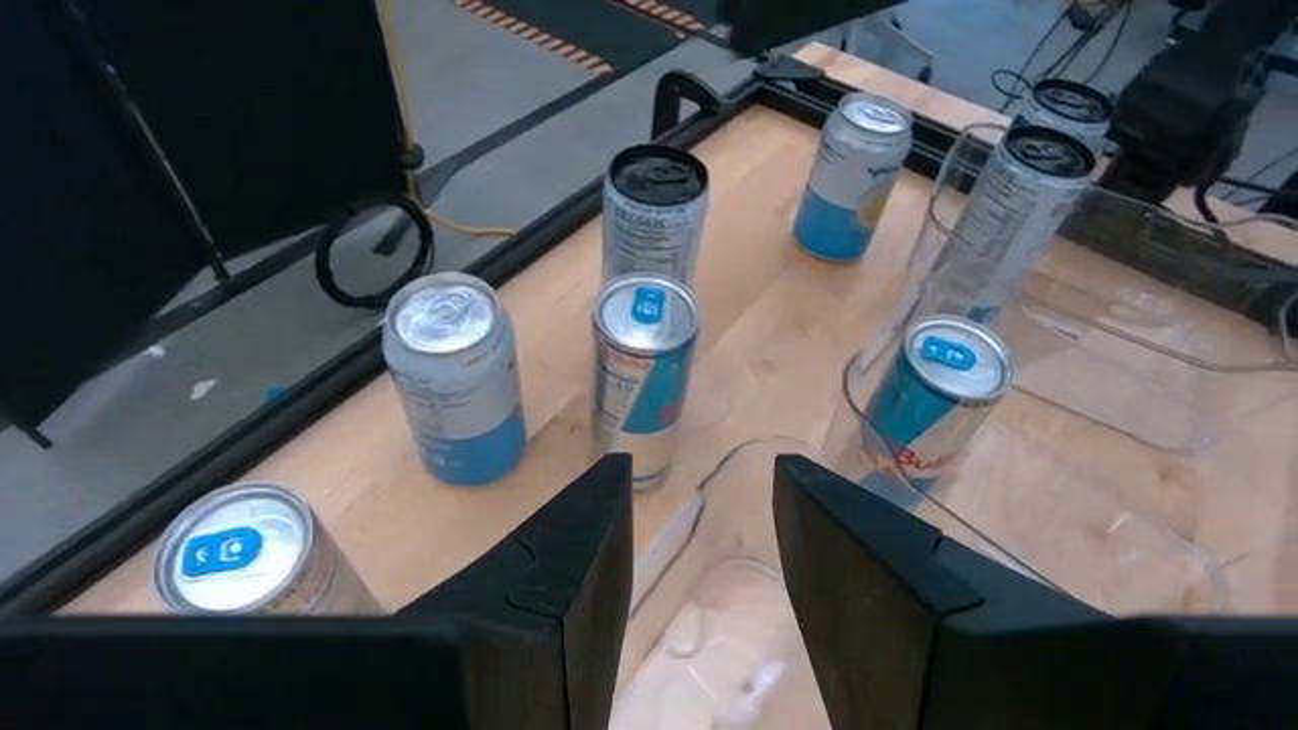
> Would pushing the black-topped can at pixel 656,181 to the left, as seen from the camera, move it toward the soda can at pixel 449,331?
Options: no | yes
yes
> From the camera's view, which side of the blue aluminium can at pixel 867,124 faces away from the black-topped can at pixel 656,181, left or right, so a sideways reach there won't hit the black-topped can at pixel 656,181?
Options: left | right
right
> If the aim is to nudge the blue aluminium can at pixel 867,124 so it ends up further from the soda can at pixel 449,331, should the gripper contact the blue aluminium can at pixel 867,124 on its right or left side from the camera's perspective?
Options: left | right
left
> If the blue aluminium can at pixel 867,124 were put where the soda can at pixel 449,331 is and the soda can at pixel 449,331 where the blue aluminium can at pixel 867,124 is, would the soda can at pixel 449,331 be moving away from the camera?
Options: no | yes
yes
